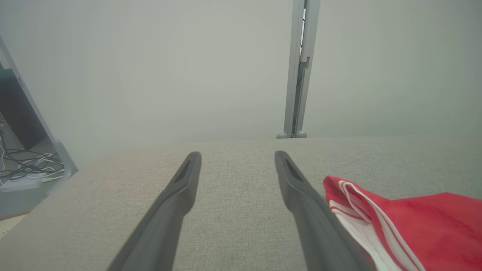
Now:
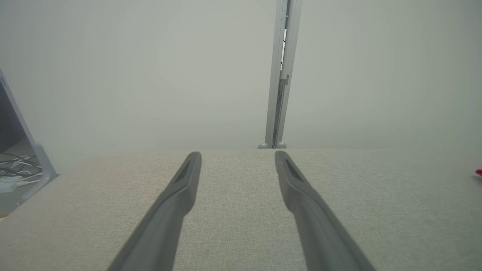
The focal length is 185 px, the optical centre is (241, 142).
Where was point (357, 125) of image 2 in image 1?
[385, 110]
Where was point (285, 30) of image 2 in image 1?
[304, 9]
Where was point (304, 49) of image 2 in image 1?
[326, 27]
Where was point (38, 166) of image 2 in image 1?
[61, 162]
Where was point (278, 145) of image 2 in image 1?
[297, 134]
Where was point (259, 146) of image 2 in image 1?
[277, 136]
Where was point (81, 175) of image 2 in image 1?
[97, 172]
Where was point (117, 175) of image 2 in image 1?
[132, 170]
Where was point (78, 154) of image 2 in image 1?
[96, 149]
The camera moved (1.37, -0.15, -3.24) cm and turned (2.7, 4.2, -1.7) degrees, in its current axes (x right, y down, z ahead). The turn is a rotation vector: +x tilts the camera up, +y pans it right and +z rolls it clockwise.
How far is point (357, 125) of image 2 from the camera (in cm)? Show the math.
In image 1: (385, 110)
Lens distortion: small
Corrected for the turn = (385, 110) rotated by (-2.7, -4.2, 1.7) degrees = (364, 124)
Shift in x = 364 - 357 = 7 px, too small to triangulate
Depth ≈ 73.5 cm
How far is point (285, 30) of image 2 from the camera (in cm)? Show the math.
In image 1: (304, 9)
Lens distortion: small
Corrected for the turn = (304, 9) rotated by (-2.7, -4.2, 1.7) degrees = (291, 26)
Shift in x = 291 - 285 = 6 px, too small to triangulate
Depth ≈ 59.4 cm
